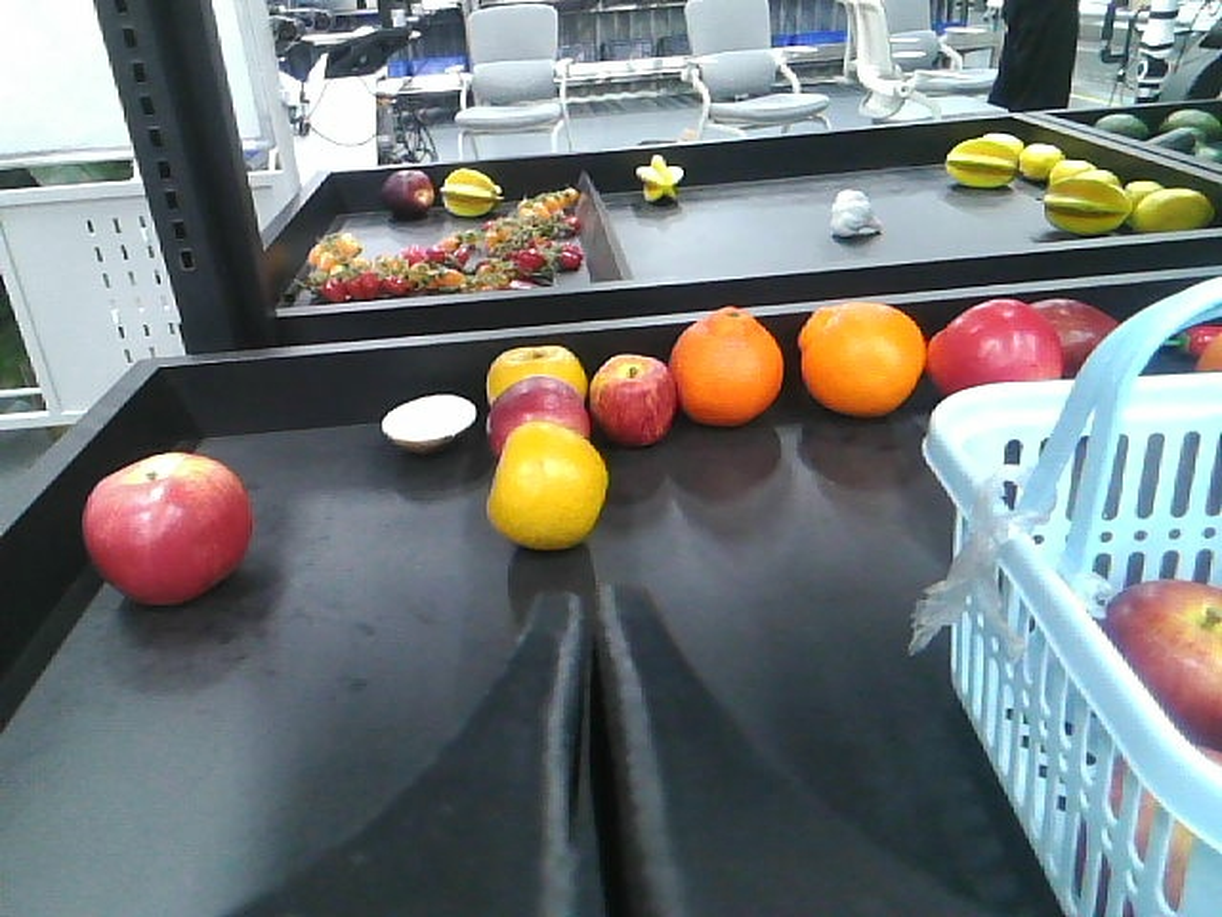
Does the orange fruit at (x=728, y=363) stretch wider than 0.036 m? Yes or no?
yes

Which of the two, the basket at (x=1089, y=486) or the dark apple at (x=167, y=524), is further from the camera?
The dark apple, it's more distant.

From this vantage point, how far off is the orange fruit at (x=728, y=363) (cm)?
The depth is 72.9 cm.

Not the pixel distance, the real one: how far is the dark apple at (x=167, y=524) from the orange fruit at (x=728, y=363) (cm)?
Best guess: 40.9 cm.

